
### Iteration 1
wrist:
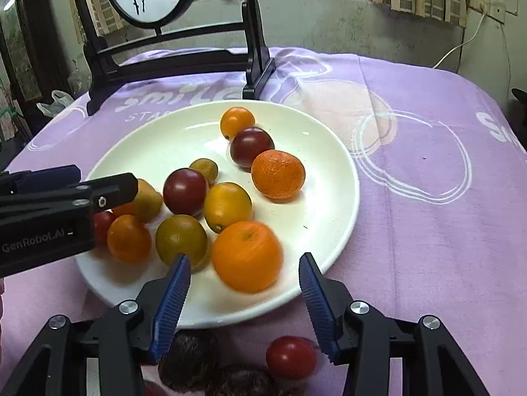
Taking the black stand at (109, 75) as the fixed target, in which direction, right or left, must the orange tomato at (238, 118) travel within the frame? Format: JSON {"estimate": "left"}
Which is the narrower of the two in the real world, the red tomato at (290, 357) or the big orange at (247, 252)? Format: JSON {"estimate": "red tomato"}

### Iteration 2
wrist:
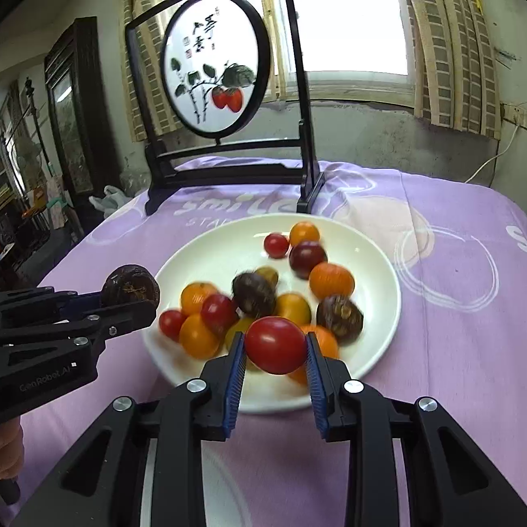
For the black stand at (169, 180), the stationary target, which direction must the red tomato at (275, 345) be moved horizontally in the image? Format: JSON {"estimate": "left"}
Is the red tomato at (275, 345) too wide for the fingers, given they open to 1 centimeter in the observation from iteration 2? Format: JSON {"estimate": true}
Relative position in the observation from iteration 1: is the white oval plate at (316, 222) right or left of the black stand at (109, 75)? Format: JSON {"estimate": "right"}
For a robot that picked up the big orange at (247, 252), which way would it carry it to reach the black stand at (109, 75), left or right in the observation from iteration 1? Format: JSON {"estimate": "left"}
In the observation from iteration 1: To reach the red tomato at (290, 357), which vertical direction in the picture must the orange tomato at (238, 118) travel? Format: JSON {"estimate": "down"}
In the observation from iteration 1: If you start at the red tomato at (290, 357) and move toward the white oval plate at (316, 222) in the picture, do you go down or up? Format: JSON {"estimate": "up"}
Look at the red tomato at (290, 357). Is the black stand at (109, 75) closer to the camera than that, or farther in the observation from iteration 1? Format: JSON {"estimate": "farther"}
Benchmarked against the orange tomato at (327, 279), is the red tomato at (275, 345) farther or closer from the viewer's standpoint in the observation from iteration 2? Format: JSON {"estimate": "closer"}
